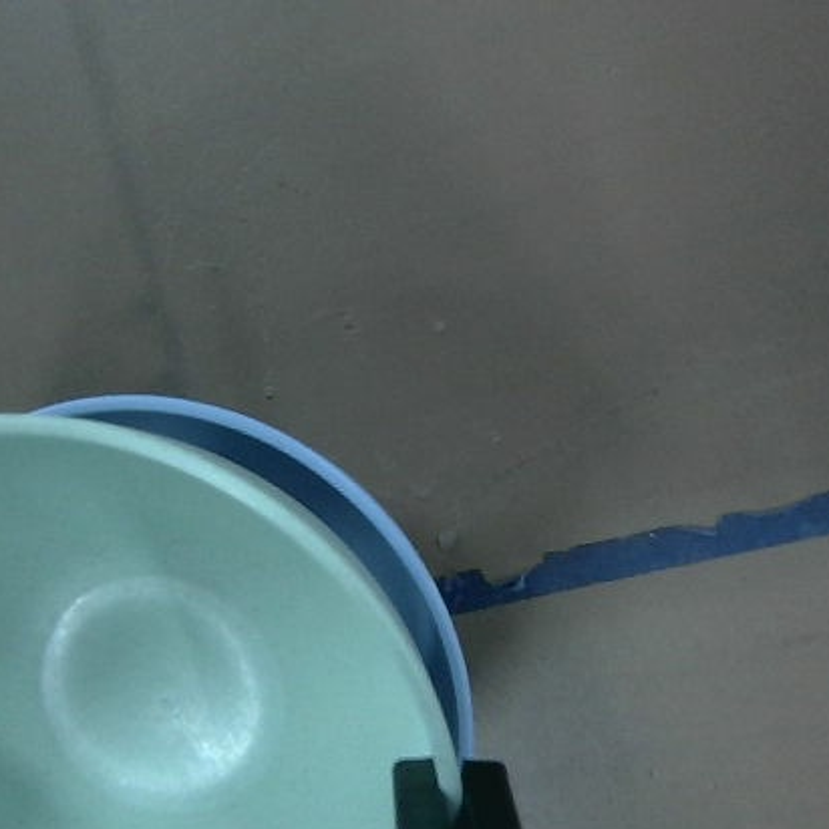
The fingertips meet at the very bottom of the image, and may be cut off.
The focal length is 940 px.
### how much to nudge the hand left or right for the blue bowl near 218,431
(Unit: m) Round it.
left 0.05 metres

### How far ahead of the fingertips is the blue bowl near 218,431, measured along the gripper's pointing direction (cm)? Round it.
approximately 7 centimetres

